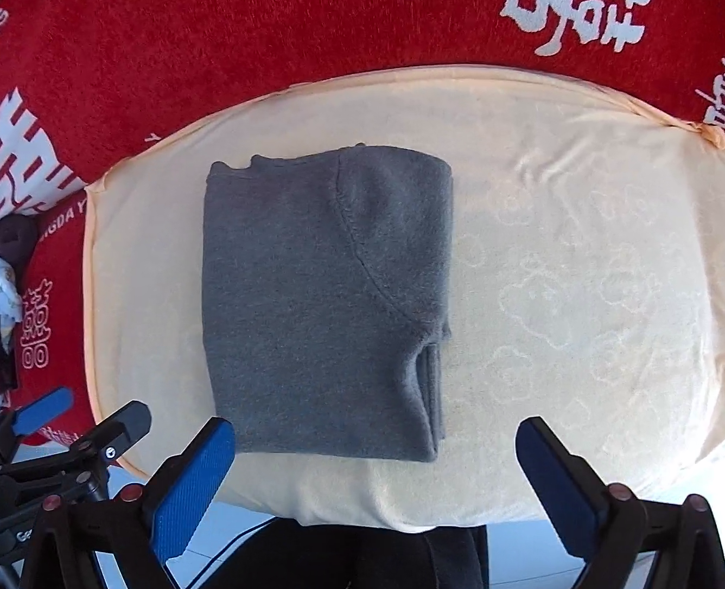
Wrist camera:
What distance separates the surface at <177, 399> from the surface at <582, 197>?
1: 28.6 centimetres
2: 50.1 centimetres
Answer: 2
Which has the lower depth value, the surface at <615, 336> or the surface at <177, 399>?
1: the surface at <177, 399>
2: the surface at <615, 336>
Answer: 2
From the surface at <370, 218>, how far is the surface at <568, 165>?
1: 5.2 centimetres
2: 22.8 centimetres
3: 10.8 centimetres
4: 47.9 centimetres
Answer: 2
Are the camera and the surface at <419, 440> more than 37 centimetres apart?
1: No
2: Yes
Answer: 1
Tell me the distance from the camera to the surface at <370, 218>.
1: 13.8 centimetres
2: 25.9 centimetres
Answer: 2
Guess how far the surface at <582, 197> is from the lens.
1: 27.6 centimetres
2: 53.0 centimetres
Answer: 1
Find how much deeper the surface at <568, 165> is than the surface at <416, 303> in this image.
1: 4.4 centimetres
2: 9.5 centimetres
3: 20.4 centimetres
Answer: 1
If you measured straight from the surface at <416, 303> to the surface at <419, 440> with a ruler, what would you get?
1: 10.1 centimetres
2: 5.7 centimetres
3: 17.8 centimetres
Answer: 1
